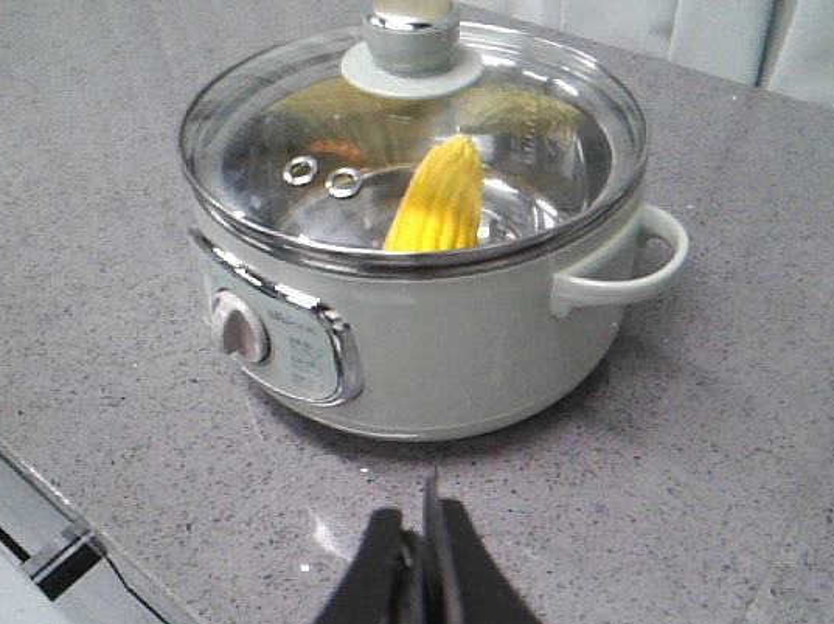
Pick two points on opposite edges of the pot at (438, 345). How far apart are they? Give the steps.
Actual size ≈ 22.6 cm
Edges: (204, 295), (644, 156)
Apparent size = √((644 − 204)² + (295 − 156)²) = 461 px
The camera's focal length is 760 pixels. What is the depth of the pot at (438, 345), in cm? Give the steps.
Distance from the camera = focal length × actual size ÷ apparent size = 760 × 22.6 ÷ 461 = 37.3 cm
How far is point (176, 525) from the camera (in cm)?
39.9
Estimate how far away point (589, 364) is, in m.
0.409
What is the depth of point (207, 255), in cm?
37.4
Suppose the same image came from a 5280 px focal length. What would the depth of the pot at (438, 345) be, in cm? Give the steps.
Distance from the camera = focal length × actual size ÷ apparent size = 5280 × 22.6 ÷ 461 = 258.8 cm
